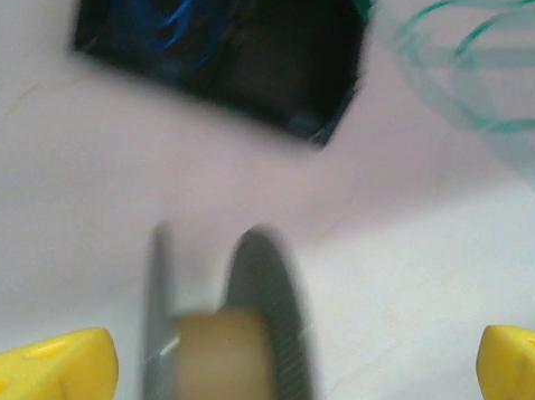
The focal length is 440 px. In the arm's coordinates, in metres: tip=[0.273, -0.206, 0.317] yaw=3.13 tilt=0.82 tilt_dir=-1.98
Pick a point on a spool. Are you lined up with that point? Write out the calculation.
Spool: pixel (228, 365)
Spot straight below the gripper: (183, 332)
Gap right in the image: about 0.023 m
Gap up in the image: about -0.018 m
Image right, in the arm's axes = (cos(yaw), sin(yaw)) = (cos(3.13), sin(3.13)) = (-1.000, 0.012)
Image up, in the arm's axes = (-sin(yaw), cos(yaw)) = (-0.012, -1.000)
Move = gap right * image right + gap up * image up = 0.023 * (-1.000, 0.012) + (-0.018) * (-0.012, -1.000) = (-0.023, 0.018) m
New position = tip + move = (0.273, -0.206) + (-0.023, 0.018) = (0.250, -0.188) m
Length of the move = sqrt((-0.023)^2 + 0.018^2) = 0.029 m
Lined up (within 0.02 m)? 0.029 >= 0.02, so no
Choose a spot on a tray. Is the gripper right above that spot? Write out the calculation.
Tray: pixel (265, 41)
Spot straight below the gripper: (183, 332)
Gap right in the image: about 0.087 m
Gap up in the image: about 0.286 m
Image right, in the arm's axes = (cos(yaw), sin(yaw)) = (cos(3.13), sin(3.13)) = (-1.000, 0.012)
Image up, in the arm's axes = (-sin(yaw), cos(yaw)) = (-0.012, -1.000)
Move = gap right * image right + gap up * image up = 0.087 * (-1.000, 0.012) + 0.286 * (-0.012, -1.000) = (-0.090, -0.285) m
New position = tip + move = (0.273, -0.206) + (-0.090, -0.285) = (0.183, -0.491) m
Length of the move = sqrt((-0.090)^2 + (-0.285)^2) = 0.299 m
Lined up (within 0.02 m)? 0.299 >= 0.02, so no
